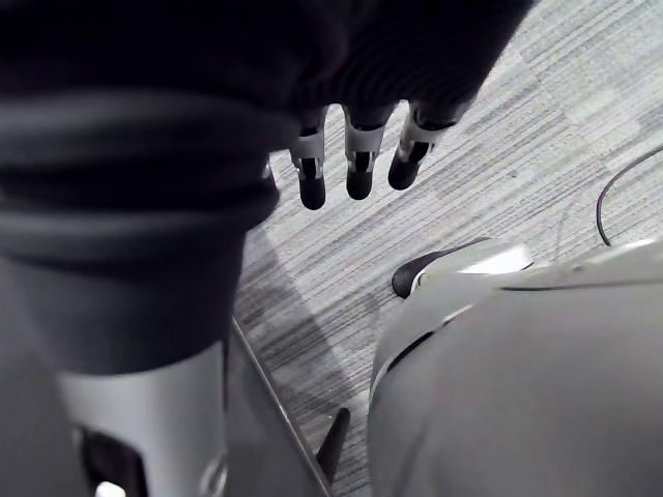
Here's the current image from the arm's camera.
Say which is more distant from the camera: point [569, 56] or point [206, 442].
a: point [206, 442] b: point [569, 56]
Answer: b
What's the distance to point [45, 435] from the camera position?
a: 6.8 in b: 4.6 in
Answer: a
From where this photo was taken, how far away is point [345, 274]?
a: 11.9 in b: 24.8 in c: 5.7 in
Answer: b
